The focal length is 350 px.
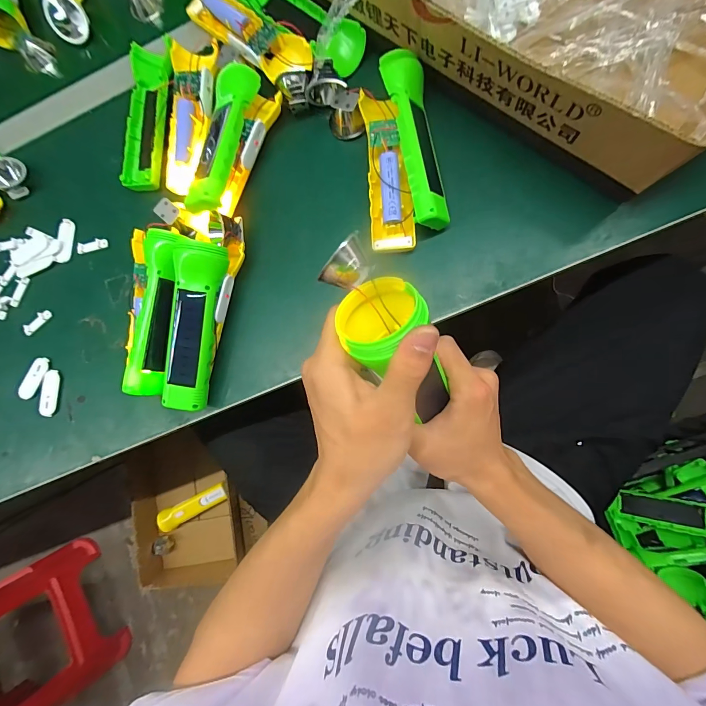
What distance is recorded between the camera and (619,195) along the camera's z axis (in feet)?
1.05

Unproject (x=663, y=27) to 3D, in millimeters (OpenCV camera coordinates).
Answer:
(259, -272, 289)

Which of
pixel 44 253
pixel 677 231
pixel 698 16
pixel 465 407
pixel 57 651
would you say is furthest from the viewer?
pixel 57 651

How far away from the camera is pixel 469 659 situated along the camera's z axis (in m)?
0.21

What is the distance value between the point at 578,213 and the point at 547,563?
310 millimetres

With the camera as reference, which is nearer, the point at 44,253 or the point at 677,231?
the point at 44,253

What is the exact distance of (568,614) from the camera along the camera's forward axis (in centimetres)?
25.2

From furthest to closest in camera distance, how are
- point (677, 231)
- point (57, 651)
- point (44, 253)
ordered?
point (57, 651) → point (677, 231) → point (44, 253)

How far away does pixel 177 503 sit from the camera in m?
0.86

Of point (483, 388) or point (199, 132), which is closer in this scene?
point (483, 388)

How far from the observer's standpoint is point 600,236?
326 millimetres

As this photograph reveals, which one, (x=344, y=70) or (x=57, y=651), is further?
(x=57, y=651)

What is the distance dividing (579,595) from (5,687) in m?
1.92

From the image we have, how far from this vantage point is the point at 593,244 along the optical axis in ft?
1.07

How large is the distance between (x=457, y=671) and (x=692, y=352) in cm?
44.8

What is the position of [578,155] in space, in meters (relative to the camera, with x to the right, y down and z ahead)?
(0.200, -0.175, 0.307)

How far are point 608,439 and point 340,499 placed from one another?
368mm

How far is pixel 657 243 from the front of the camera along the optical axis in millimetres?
1060

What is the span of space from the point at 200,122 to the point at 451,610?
19.75 inches

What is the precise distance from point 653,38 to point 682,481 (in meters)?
0.56

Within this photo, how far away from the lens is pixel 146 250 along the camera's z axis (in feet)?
1.11

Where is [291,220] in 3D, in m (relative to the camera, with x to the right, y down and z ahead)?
(-0.065, -0.140, 0.368)

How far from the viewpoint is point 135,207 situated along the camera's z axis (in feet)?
1.31
